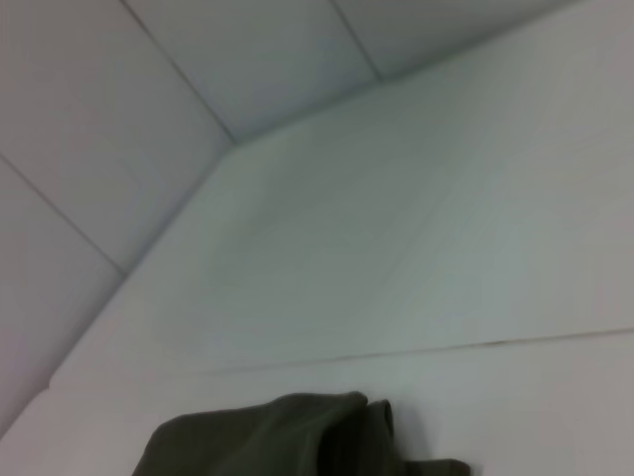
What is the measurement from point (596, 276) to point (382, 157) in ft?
1.313

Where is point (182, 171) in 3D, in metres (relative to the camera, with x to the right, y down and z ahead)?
(-0.263, -0.130, 1.197)

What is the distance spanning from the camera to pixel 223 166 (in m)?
1.206

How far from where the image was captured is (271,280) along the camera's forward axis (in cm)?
71.2

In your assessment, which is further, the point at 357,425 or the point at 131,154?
the point at 131,154

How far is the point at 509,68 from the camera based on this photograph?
0.764 meters

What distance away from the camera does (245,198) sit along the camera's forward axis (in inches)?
38.66

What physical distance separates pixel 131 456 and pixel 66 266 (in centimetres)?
47.4

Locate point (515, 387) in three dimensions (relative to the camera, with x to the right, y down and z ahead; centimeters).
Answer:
(12.8, 9.7, 39.4)

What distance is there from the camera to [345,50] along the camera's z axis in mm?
1001

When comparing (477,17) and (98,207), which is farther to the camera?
(98,207)

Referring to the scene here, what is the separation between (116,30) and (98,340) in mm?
566

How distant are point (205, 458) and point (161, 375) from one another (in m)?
0.194

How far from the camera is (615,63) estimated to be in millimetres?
621

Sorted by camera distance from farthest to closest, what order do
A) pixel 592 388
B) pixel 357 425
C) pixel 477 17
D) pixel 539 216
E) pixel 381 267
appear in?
1. pixel 477 17
2. pixel 381 267
3. pixel 539 216
4. pixel 357 425
5. pixel 592 388

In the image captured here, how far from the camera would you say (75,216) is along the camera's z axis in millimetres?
1014

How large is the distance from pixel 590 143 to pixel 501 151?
97mm

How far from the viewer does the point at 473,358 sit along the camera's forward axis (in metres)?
0.434

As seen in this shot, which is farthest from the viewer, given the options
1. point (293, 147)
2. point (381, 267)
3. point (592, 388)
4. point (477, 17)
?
point (293, 147)

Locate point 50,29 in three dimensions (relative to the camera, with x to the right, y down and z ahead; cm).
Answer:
(-44.0, -34.4, 101.8)

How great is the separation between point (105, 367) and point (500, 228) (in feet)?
1.853

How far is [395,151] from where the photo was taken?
2.548 ft

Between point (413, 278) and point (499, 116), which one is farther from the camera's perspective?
point (499, 116)
